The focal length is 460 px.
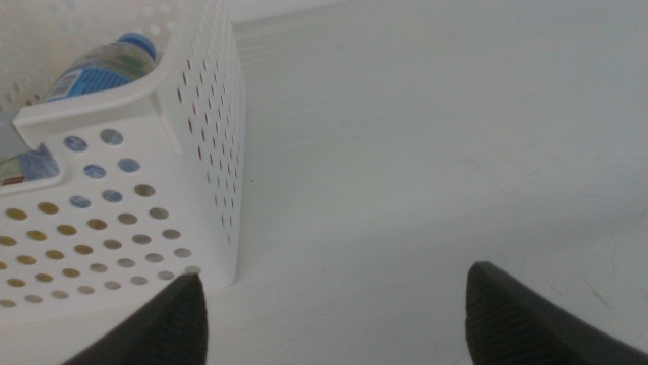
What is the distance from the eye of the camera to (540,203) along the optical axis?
0.285 m

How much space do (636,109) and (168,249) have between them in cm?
33.7

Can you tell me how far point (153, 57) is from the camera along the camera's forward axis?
1.143ft

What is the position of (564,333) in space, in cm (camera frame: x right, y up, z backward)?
(4.2, -2.7, -8.2)

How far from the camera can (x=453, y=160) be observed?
32.9 centimetres

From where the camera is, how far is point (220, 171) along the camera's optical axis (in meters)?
0.269

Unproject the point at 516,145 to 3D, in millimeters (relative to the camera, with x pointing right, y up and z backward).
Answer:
(137, 26, -329)

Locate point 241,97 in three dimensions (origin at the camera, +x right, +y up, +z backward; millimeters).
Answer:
(-74, 77, -413)

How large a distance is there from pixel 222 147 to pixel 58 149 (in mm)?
107

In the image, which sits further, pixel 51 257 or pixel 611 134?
pixel 611 134

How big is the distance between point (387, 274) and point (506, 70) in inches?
9.60

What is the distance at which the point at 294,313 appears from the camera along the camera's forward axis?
253 millimetres

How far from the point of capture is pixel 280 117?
414 mm

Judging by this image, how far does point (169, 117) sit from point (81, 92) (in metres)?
0.100

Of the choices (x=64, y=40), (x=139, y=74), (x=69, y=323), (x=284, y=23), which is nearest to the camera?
(x=69, y=323)

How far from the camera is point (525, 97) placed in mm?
373

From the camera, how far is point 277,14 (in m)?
0.597

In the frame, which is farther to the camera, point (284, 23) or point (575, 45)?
point (284, 23)

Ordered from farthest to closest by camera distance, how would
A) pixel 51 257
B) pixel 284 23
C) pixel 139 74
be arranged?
pixel 284 23 > pixel 139 74 > pixel 51 257

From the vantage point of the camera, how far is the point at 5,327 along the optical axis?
27.5cm

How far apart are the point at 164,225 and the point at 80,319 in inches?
3.75

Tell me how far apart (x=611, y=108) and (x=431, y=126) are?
13.1 centimetres
